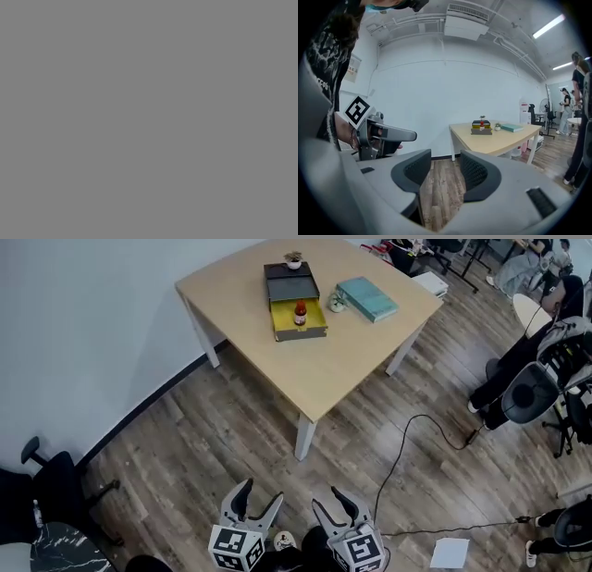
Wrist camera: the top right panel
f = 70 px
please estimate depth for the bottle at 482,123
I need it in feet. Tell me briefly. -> Approximately 2.1 feet.
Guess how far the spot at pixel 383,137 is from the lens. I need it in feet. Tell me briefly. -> Estimated at 0.4 feet.
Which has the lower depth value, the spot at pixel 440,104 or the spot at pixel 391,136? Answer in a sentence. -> The spot at pixel 391,136 sits closer.
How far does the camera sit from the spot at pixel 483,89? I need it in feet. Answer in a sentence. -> The spot at pixel 483,89 sits about 4.7 feet away.
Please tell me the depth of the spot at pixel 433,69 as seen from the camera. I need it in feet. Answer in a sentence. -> That's 4.3 feet.
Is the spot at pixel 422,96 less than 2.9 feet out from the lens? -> no
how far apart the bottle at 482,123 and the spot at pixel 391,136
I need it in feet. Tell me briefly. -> Somewhere around 2.4 feet.
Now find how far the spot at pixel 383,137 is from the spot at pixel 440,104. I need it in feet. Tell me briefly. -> Best guess: 4.1 feet.
